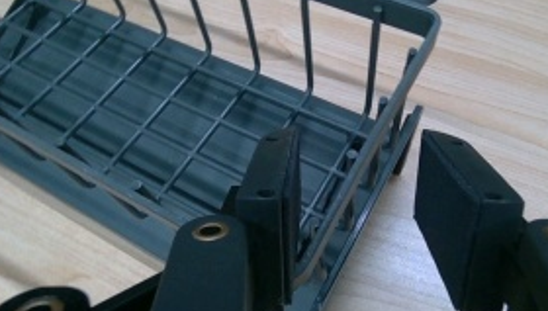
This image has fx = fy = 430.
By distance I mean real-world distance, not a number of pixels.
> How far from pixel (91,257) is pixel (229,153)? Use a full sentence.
The distance separating pixel (229,153) and pixel (91,257) is roughly 80 mm.
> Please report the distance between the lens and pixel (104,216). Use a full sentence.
The camera sees pixel (104,216) at a depth of 215 mm.
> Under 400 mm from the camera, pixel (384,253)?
yes
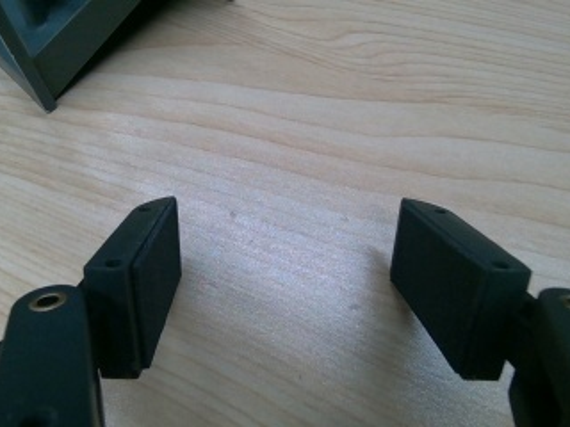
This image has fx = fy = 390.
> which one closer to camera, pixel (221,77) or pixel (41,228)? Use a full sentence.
Between pixel (221,77) and pixel (41,228), the one more in the foreground is pixel (41,228).
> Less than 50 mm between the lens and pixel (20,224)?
no
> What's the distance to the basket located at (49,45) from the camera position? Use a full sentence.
The camera sees the basket located at (49,45) at a depth of 118 mm.
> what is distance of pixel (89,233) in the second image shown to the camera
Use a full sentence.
The camera's distance to pixel (89,233) in the second image shown comes out to 108 mm.
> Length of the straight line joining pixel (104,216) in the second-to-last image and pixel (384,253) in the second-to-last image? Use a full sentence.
Measured point to point, pixel (104,216) in the second-to-last image and pixel (384,253) in the second-to-last image are 134 mm apart.
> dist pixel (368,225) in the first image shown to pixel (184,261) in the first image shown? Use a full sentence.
In the real scene, pixel (368,225) in the first image shown and pixel (184,261) in the first image shown are separated by 146 mm, point to point.
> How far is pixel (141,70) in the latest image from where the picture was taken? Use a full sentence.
The camera sees pixel (141,70) in the latest image at a depth of 142 mm.
